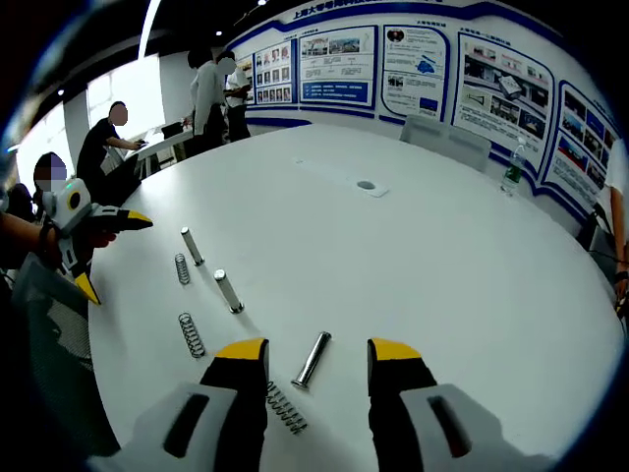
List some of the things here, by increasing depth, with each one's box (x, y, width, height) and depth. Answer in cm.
1. metal coil spring: [266, 381, 42, 54], 13.7 cm
2. silver metal pin: [291, 331, 41, 58], 14.4 cm
3. metal coil spring: [179, 313, 26, 45], 17.1 cm
4. silver metal pin: [213, 269, 31, 45], 19.9 cm
5. silver metal pin: [181, 227, 23, 39], 22.2 cm
6. metal coil spring: [175, 253, 15, 31], 24.6 cm
7. grey chair: [400, 115, 91, 57], 65.8 cm

